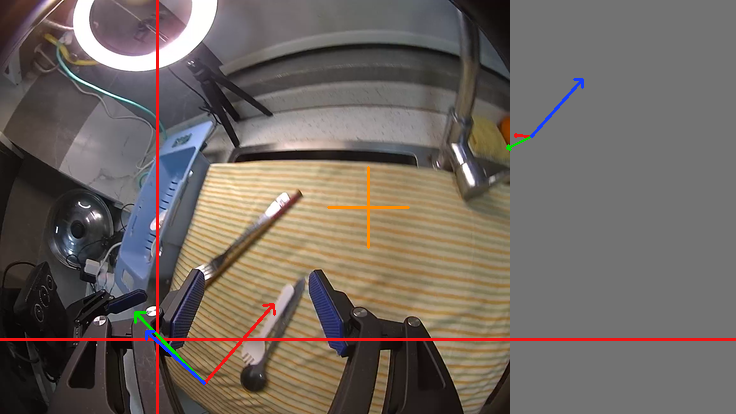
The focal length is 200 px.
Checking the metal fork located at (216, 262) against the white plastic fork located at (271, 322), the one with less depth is the white plastic fork.
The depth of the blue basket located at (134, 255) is 0.402 meters.
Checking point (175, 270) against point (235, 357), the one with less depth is point (235, 357).
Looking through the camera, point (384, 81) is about 0.214 meters away.
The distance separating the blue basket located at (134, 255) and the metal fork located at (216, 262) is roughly 0.267 meters.
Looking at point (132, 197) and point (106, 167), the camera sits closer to point (106, 167).
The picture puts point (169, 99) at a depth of 0.434 meters.
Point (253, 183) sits 0.295 meters from the camera.
